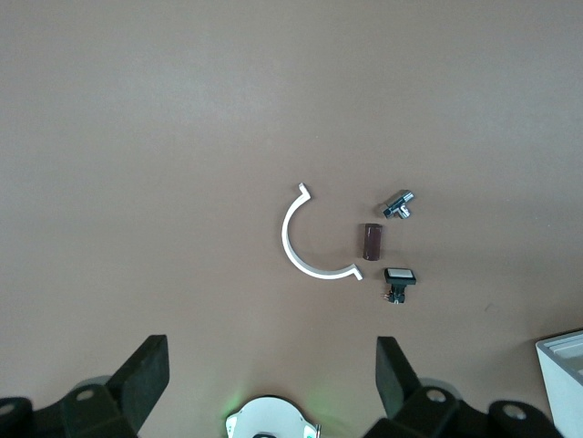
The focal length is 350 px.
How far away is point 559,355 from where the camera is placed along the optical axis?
619 millimetres

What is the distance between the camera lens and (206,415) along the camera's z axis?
2.452 ft

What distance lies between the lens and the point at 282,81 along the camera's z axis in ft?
1.91

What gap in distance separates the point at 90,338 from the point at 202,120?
50.6cm

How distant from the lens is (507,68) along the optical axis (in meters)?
0.55

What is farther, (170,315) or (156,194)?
(170,315)

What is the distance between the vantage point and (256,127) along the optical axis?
23.69 inches

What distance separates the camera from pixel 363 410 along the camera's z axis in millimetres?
716

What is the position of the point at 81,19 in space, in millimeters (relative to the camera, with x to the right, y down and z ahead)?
(-354, -338, 582)

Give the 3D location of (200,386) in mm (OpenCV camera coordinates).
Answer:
(-195, 340, 731)

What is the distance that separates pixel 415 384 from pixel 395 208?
50.4 centimetres

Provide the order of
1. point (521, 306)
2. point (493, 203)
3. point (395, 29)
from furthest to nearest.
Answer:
point (521, 306), point (493, 203), point (395, 29)

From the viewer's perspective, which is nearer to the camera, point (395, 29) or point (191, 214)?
point (395, 29)

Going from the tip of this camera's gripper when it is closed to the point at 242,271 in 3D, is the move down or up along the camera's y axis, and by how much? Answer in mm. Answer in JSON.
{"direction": "down", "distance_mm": 29}

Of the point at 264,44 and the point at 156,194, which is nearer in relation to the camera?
the point at 264,44

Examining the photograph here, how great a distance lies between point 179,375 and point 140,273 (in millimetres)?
232

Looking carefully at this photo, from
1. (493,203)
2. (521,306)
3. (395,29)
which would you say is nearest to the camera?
(395,29)

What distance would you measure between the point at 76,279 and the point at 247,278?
345mm

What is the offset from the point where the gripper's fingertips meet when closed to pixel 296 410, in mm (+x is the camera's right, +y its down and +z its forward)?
(15, 318, 550)

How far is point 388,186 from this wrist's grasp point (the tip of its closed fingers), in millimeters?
492

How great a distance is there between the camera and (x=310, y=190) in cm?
62.0

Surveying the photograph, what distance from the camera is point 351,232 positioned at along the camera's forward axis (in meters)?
0.63

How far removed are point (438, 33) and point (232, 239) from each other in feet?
1.58

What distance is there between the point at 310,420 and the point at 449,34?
0.76 m

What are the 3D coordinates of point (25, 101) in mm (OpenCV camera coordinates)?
(-475, -214, 620)

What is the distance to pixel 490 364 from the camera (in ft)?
2.21

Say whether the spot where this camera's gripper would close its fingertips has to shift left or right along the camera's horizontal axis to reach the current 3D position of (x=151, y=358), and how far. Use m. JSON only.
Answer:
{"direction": "left", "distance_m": 0.044}
